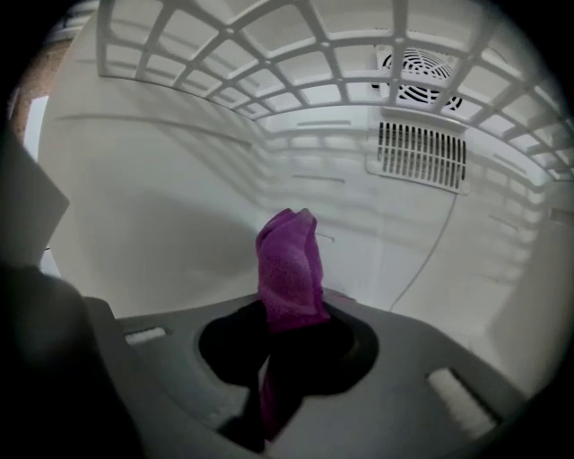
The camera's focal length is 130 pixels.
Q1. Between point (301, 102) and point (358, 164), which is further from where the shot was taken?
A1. Point (358, 164) is the more distant one.

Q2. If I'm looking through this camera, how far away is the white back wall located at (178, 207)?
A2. 3.8 inches.

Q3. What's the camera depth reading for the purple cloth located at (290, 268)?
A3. It's roughly 3.1 inches from the lens.

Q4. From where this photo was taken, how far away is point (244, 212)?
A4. It's 6.2 inches away.

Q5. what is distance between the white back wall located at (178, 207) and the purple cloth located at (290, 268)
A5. 4.1 inches

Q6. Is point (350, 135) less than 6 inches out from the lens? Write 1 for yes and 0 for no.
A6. 1

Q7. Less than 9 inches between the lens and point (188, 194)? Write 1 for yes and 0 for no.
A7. 1

